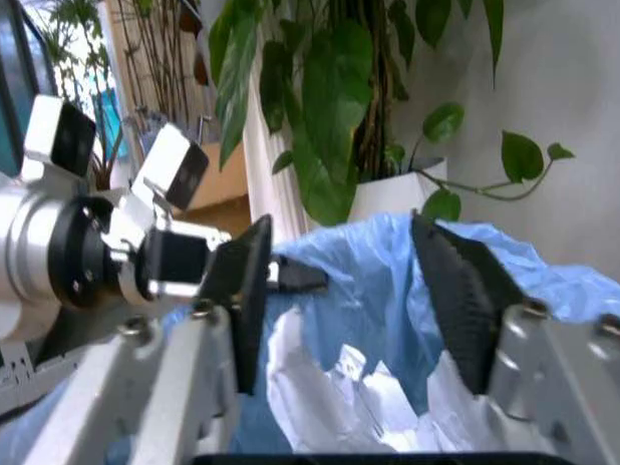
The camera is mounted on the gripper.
40 inches: is pixel [143, 98] farther than that from the camera? True or false?
True.
Please compute the straight-line distance between pixel [268, 94] and pixel [143, 98]. In inches, please.
54.9
Which one is closer up, pixel [230, 222] or pixel [611, 205]?
pixel [611, 205]
Is pixel [557, 74] more distant from the camera than 50 inches? True or false?
False.
Distance of pixel [268, 94] from the lens in inches?
35.8
How much distance separates the camera from pixel [265, 182] in inches?
42.1
Pixel [73, 347] closer than 32 inches to the lens? True or false?
False.
